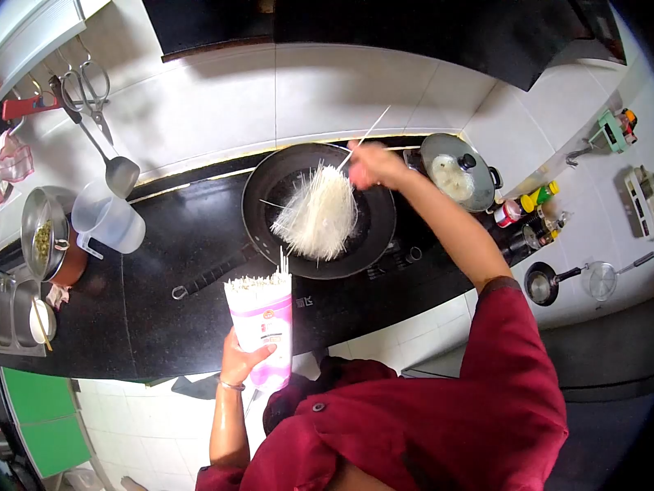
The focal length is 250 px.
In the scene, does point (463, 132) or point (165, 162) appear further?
point (463, 132)

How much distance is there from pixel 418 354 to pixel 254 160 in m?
1.335

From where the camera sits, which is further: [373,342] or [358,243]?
[373,342]

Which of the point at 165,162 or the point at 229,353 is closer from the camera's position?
the point at 229,353

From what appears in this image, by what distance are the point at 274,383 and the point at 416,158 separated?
0.614 meters

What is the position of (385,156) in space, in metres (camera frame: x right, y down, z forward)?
(0.096, -0.142, 0.382)

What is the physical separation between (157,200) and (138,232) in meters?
0.125

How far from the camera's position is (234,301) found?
1.058 feet

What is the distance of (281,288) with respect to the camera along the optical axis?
1.140 feet

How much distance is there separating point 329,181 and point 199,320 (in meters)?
0.505

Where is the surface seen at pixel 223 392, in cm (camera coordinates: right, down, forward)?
(-16.6, 24.7, 34.2)

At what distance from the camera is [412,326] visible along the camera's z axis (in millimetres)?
1375

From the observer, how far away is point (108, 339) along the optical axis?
0.479m

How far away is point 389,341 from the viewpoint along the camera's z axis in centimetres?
136.6

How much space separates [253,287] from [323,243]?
287 millimetres

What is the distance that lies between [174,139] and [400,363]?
1502 millimetres

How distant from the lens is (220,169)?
2.258 feet

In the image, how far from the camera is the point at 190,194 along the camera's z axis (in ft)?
2.251

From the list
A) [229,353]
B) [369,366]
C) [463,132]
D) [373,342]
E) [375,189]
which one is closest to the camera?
[229,353]

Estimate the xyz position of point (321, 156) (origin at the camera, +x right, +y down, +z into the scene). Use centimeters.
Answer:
(-1.2, -23.4, 63.6)

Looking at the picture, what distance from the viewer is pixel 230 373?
0.347m

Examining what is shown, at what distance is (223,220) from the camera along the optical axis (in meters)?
0.690

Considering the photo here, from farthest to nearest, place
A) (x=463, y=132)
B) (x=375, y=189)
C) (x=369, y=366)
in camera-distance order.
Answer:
1. (x=463, y=132)
2. (x=375, y=189)
3. (x=369, y=366)
